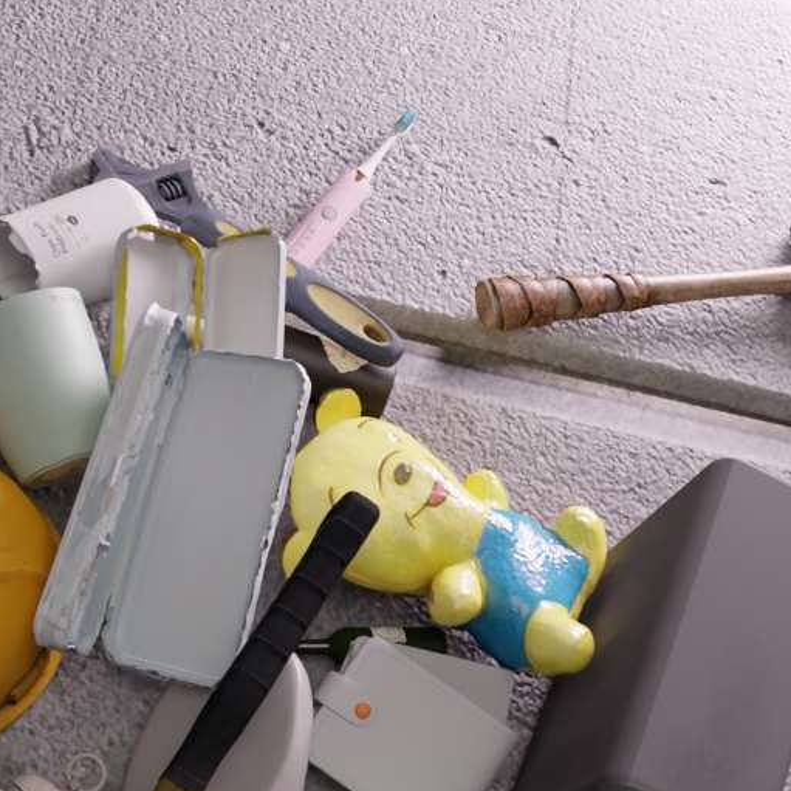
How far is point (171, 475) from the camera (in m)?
0.774
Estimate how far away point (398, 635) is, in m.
0.889
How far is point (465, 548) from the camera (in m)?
0.859
